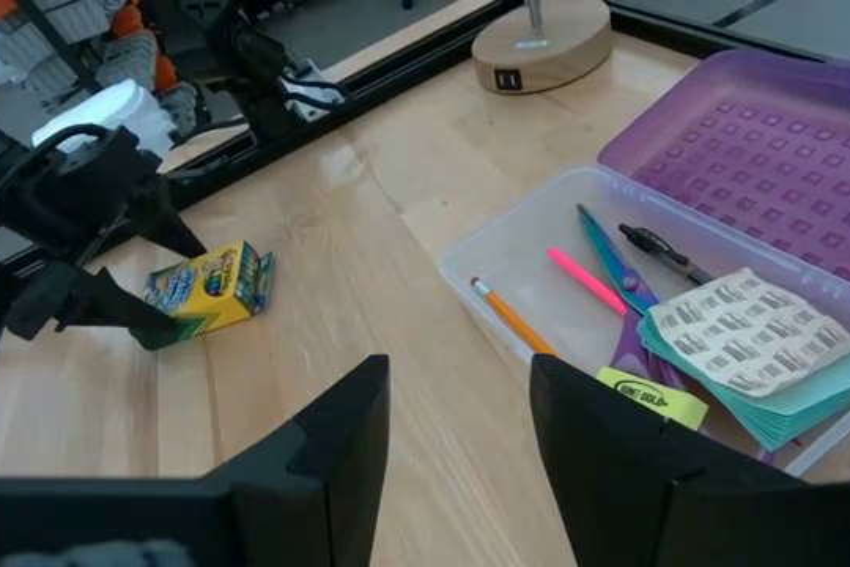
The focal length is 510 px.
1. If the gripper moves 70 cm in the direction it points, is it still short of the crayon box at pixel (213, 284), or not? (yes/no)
No.
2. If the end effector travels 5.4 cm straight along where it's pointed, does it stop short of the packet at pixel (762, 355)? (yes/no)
Yes.
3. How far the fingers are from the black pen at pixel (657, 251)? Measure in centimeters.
25.2
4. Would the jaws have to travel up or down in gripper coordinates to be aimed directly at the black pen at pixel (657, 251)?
down
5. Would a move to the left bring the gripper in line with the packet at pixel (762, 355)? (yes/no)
No.
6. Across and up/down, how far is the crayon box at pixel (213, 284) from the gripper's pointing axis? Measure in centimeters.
17.1 to the left, then 8.7 down
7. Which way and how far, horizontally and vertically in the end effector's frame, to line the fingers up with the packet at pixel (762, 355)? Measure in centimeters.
14.7 to the right, then 5.3 down
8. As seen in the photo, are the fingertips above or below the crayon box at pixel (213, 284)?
Below.
